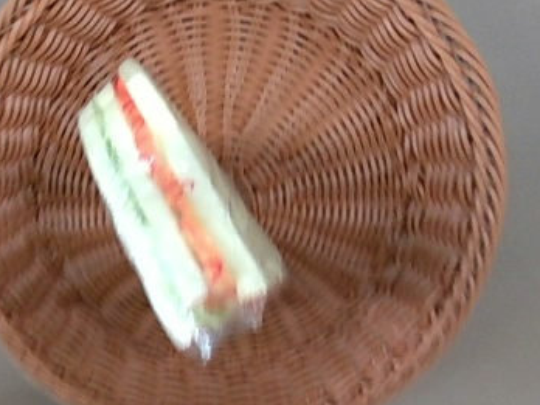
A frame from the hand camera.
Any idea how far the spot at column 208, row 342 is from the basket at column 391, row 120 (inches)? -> About 6.9 inches
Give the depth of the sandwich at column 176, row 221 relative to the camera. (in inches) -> About 10.5 inches
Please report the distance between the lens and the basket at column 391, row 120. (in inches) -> About 14.0 inches
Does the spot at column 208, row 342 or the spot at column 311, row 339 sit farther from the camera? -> The spot at column 311, row 339
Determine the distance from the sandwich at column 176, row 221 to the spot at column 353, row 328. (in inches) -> About 6.1 inches
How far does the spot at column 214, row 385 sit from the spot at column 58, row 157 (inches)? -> About 6.7 inches
